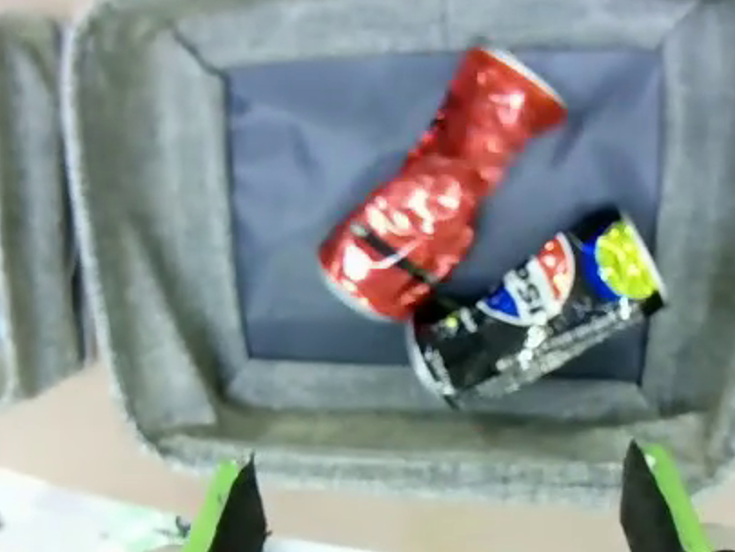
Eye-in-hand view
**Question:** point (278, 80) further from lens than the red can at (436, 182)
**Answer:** yes

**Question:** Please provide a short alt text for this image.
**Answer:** Two dented cans in a grey fabric bin, seen from above.

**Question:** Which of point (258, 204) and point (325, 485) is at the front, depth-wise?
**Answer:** point (325, 485)

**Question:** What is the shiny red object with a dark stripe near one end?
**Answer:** A crushed drink can

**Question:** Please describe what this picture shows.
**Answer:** Two crushed drink cans, one red and one mostly black, lie inside a grey fabric bin, with the tips of a green and black gripper visible at the bottom edge.

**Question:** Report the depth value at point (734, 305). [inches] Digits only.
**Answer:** 10.0

